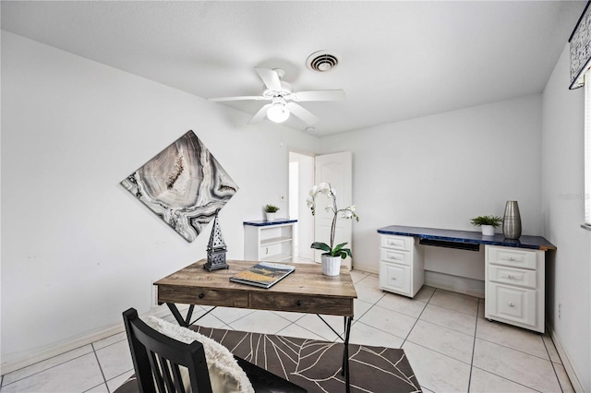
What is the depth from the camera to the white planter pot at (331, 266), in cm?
171.7
